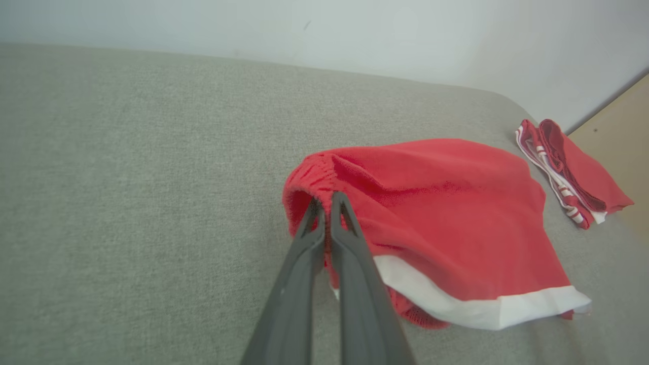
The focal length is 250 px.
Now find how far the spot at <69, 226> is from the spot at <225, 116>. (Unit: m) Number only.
0.143
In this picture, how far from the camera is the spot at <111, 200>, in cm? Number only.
16.0
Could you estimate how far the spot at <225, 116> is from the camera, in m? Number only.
0.231
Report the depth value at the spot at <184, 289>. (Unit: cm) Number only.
14.6
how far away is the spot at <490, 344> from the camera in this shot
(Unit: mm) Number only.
190
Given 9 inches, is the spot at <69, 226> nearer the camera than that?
Yes
